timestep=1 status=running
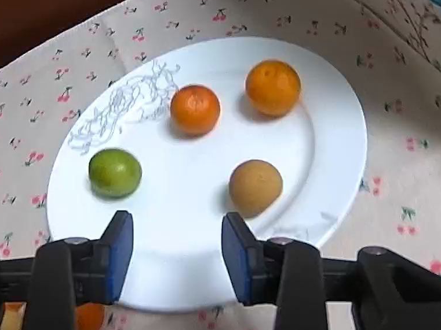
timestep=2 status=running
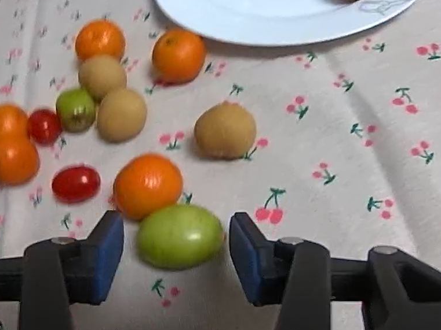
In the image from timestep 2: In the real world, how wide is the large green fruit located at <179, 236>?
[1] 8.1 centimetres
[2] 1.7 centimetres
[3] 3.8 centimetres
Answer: 3
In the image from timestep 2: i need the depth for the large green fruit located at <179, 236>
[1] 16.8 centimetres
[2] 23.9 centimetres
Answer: 1
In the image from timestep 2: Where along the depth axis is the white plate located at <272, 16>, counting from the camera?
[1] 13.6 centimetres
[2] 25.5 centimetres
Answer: 2
